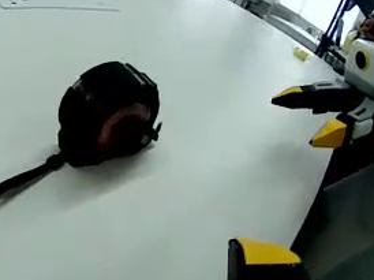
**Compare pixel (75, 38) with the tape measure at (108, 111): which one is closer to the camera?**
The tape measure at (108, 111).

**How much distance separates the camera from pixel (265, 30) in centimetres? Round it.**
147 centimeters.

**What is the depth value of pixel (275, 121) in centimetres? Round it.**
51 centimeters.

**dist pixel (341, 230) to the tape measure at (108, 111) in centimetres? Round it.**
31 centimeters.

**what is the distance from camera to pixel (341, 230) minus the distance to pixel (12, 186)
Give it in centimetres. Round it.**
12 centimeters.

**Work out how far pixel (236, 85) is from the camera's viewpoint. Give it in centimetres. Round it.**
56 centimeters.

**What's the camera depth reading for pixel (173, 32) in centimetres? Round it.**
67 centimeters.

**Let me check the distance from pixel (236, 85) to pixel (275, 121). Give it in centimetres. Round it.**
11 centimeters.

